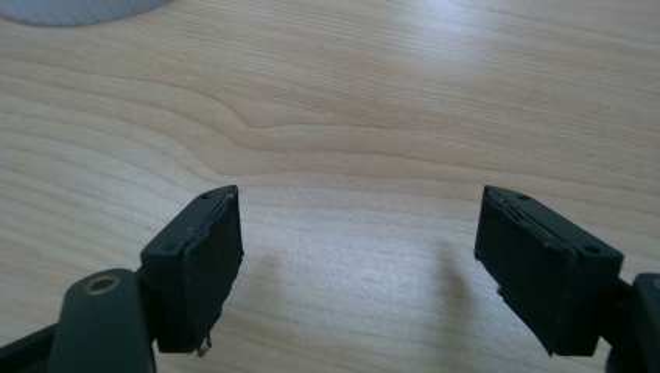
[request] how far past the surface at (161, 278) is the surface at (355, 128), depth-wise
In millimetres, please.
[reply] 79 millimetres
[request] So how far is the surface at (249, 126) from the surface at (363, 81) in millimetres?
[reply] 55 millimetres
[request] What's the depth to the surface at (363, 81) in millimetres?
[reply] 155 millimetres
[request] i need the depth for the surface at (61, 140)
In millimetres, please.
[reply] 145 millimetres
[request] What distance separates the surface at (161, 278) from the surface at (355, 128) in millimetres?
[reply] 99 millimetres
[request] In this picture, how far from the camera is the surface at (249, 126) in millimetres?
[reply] 145 millimetres
